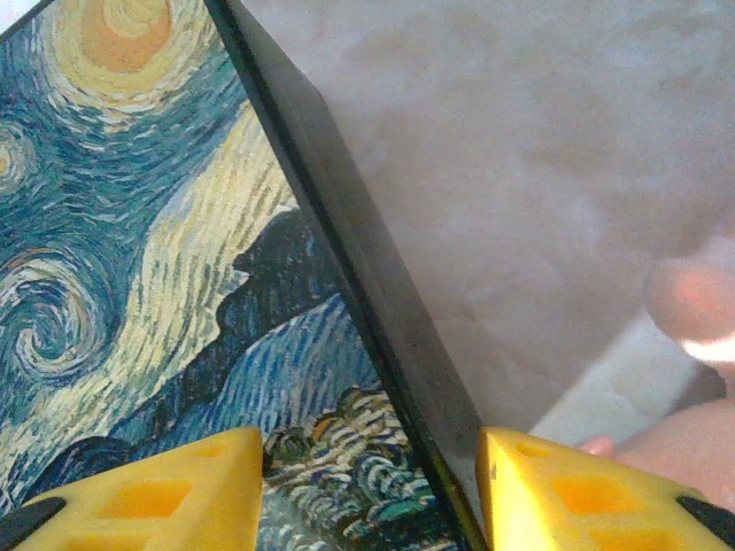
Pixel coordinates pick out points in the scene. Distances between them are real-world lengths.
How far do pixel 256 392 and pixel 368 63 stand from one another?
141 mm

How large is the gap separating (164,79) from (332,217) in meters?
0.052

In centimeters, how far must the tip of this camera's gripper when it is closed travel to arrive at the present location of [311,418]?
1.4

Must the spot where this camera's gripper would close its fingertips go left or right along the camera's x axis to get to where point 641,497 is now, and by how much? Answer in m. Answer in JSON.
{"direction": "right", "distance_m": 0.039}

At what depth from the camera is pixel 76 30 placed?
0.362ft

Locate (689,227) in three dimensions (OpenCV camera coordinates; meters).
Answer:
(0.107, -0.017, 0.148)

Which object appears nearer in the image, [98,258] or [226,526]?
[226,526]

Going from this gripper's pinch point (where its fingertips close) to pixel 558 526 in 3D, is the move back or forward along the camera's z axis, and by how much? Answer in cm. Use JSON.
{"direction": "back", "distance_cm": 3.5}

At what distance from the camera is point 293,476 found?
3.59 inches

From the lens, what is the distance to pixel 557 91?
0.160 m

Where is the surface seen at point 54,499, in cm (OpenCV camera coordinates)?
(-4.5, 3.1, 6.3)

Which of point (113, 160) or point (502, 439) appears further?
point (113, 160)

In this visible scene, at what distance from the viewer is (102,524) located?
0.192 feet

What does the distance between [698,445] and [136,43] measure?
158mm

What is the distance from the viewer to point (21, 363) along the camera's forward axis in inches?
4.40

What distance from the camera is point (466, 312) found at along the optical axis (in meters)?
0.167

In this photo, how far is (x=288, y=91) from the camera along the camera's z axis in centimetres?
10.9

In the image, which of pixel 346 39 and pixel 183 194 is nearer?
pixel 183 194

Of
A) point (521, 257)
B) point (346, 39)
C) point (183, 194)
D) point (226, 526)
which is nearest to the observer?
point (226, 526)

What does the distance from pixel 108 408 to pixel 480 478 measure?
8.5cm

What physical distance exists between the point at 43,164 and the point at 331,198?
75mm

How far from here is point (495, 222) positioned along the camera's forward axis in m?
0.165

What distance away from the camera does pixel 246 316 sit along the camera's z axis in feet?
0.312

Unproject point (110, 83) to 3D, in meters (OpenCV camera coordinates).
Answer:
(-0.061, -0.047, 0.107)

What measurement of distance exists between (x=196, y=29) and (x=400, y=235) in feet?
0.320

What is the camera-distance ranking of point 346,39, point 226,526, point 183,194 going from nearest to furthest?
1. point 226,526
2. point 183,194
3. point 346,39

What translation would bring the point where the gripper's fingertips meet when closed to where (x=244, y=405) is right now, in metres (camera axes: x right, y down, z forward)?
(-0.027, -0.009, 0.001)
